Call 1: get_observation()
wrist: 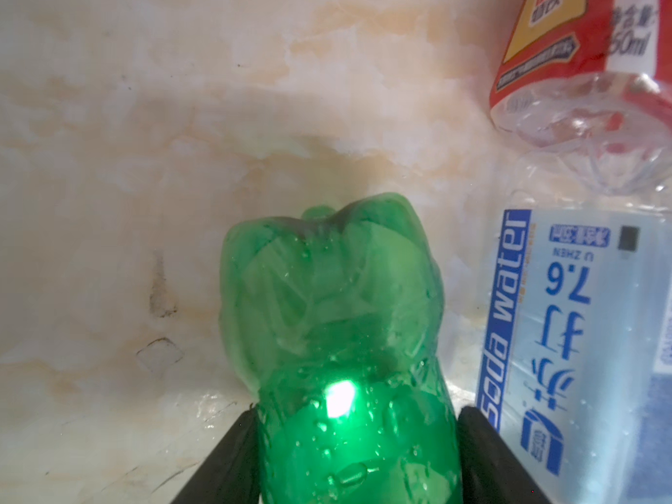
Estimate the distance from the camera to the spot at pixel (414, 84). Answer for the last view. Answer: 117 millimeters.
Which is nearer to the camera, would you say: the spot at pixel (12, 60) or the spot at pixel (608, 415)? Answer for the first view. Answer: The spot at pixel (608, 415).
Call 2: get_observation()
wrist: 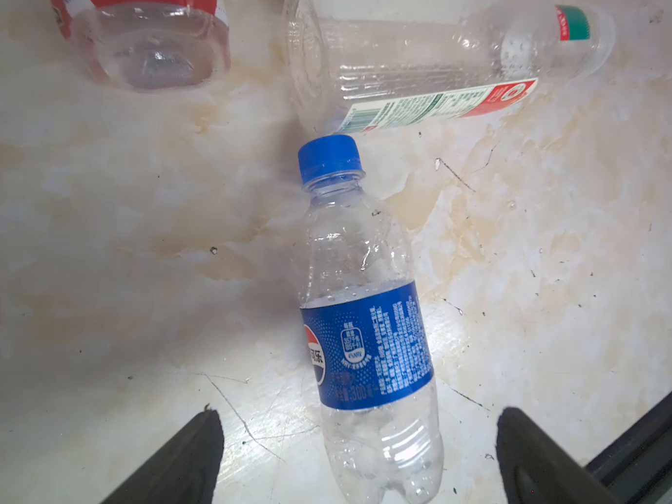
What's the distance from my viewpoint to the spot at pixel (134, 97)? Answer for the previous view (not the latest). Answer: 107 millimeters.
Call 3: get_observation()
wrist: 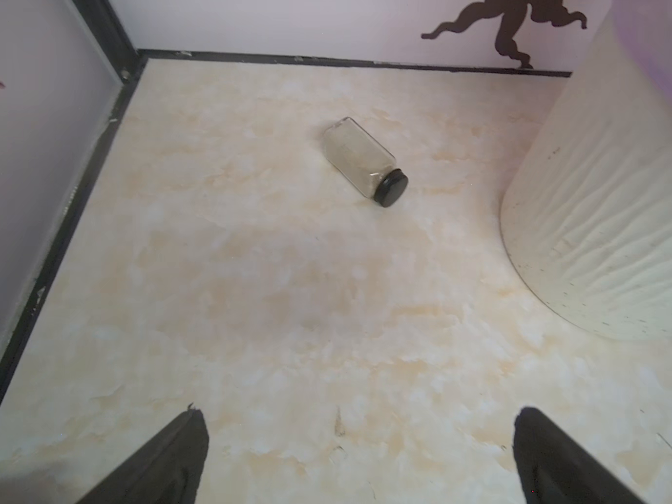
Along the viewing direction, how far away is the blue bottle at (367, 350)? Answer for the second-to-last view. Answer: 133 millimeters.
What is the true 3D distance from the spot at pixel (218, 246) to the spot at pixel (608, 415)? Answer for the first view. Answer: 123 millimeters.
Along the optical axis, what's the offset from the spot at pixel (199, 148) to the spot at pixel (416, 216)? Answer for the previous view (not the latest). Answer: 33 millimeters.
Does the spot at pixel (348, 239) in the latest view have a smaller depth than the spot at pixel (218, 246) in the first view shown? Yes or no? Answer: No.
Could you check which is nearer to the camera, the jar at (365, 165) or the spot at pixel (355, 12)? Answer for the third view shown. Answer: The jar at (365, 165).
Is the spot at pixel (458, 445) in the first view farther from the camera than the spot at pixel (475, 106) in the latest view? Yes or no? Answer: No.
